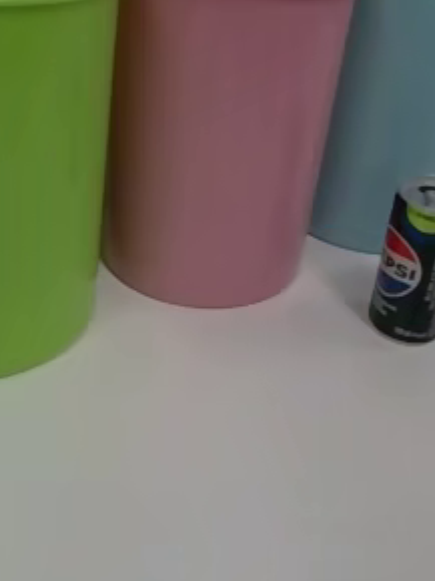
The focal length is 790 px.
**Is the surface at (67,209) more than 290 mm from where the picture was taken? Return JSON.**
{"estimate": true}

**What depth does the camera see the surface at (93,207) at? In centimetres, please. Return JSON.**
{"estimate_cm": 46.3}

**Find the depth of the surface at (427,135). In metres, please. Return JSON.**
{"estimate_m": 0.574}

